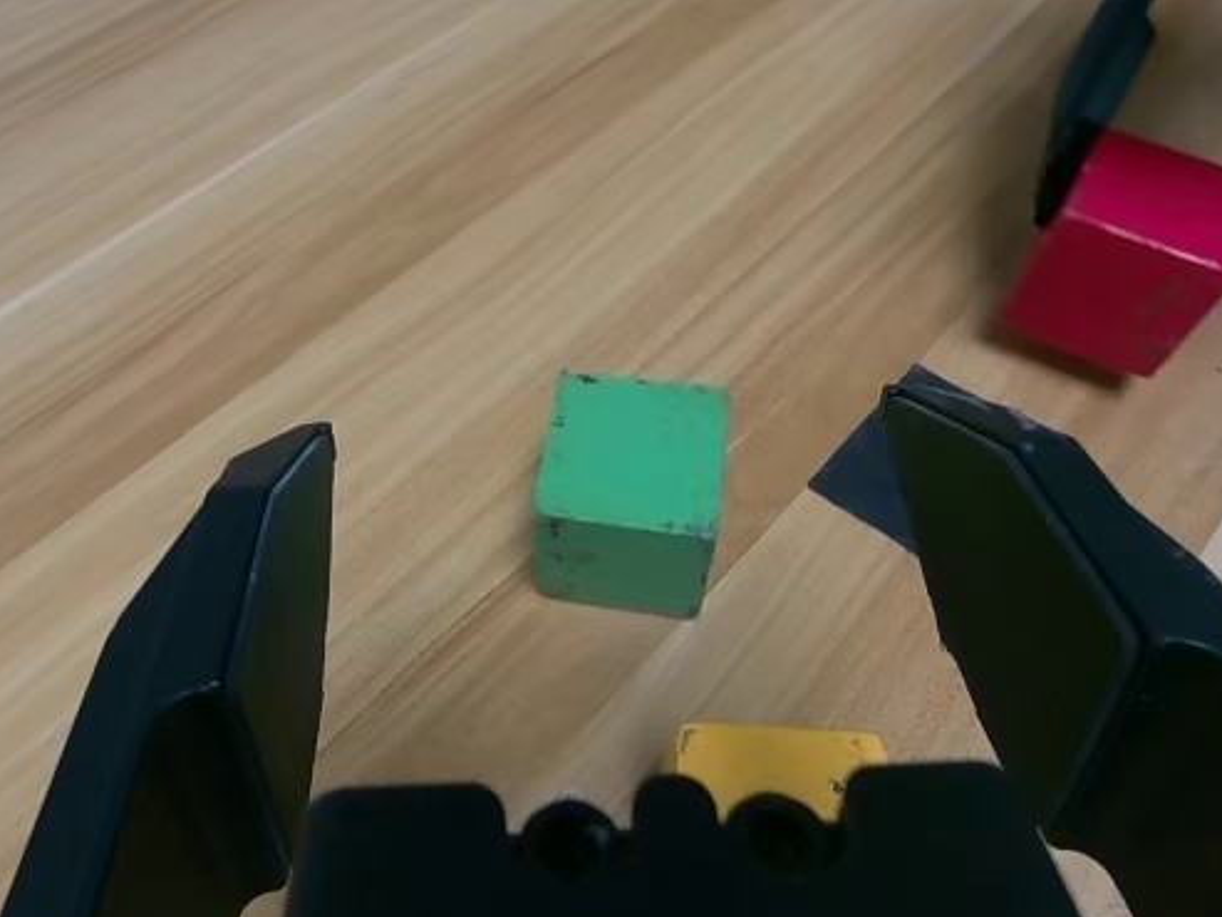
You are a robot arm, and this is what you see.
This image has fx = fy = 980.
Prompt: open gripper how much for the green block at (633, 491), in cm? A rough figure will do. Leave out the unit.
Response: 4

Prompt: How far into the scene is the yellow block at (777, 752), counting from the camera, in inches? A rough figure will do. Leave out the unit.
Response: 7

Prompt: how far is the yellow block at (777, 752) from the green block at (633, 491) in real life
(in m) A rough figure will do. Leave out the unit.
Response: 0.06

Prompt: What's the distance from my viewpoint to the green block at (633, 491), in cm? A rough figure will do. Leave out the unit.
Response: 21

